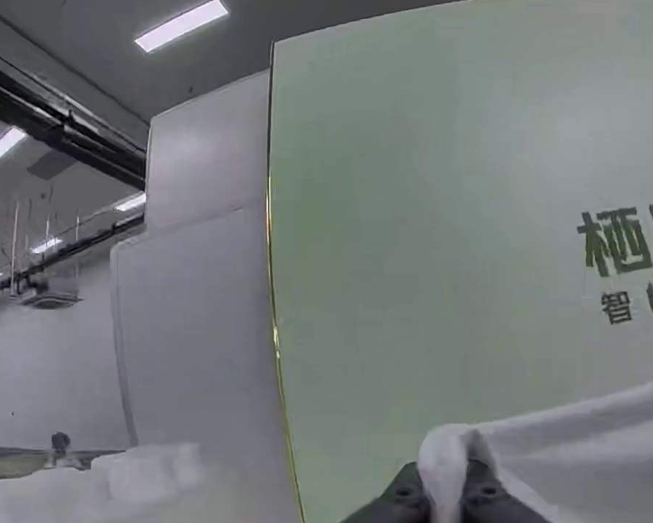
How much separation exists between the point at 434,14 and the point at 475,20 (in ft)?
0.254

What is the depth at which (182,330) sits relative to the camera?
0.736 m

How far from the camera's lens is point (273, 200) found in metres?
0.623

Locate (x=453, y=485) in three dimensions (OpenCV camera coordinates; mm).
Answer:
(28, 54, 86)

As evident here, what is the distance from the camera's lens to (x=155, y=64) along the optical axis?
482.3 centimetres

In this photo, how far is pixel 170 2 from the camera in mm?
3986

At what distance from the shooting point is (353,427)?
0.476m

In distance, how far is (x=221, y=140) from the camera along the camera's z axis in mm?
839

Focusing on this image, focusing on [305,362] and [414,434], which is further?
[305,362]

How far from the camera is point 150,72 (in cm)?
494.3

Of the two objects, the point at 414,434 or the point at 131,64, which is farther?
the point at 131,64

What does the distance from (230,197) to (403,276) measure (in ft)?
1.343

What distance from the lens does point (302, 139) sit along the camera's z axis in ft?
2.121

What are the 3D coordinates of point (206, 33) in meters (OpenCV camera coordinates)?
(-1.575, -2.684, 4.497)

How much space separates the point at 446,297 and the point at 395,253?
0.089 meters

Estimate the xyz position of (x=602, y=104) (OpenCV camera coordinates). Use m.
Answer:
(0.403, -0.255, 0.508)

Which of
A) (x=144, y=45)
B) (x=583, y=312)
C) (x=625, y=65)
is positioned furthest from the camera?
(x=144, y=45)

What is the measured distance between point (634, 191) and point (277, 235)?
0.506 metres

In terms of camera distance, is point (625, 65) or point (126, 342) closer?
point (625, 65)

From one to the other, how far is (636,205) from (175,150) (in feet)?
2.913

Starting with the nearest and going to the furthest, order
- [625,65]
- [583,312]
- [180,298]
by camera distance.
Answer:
1. [583,312]
2. [625,65]
3. [180,298]

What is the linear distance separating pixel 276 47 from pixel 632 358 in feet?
2.616

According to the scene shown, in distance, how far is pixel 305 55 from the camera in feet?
2.362
